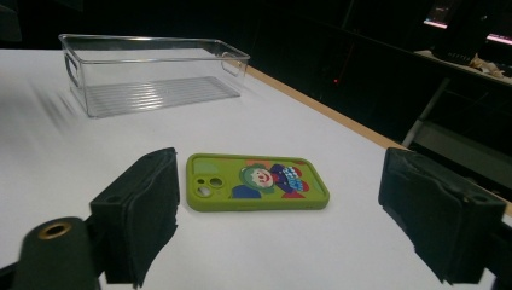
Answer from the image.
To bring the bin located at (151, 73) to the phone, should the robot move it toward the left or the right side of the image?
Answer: right
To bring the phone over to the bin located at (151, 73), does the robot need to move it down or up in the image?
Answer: up
